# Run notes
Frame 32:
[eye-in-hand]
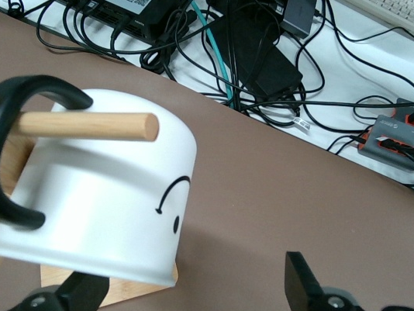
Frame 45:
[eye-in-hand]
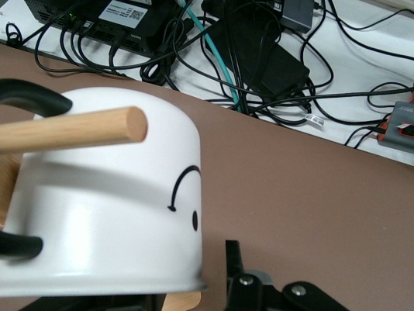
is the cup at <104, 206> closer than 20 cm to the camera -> yes
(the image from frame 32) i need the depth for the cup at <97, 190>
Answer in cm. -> The cup at <97, 190> sits about 12.8 cm away.
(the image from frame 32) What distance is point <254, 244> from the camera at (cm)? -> It's 41.3 cm away.
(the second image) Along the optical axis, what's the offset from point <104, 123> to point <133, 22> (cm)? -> Point <133, 22> is 43.9 cm farther back.
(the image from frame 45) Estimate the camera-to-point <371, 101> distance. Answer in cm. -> Roughly 49.8 cm.
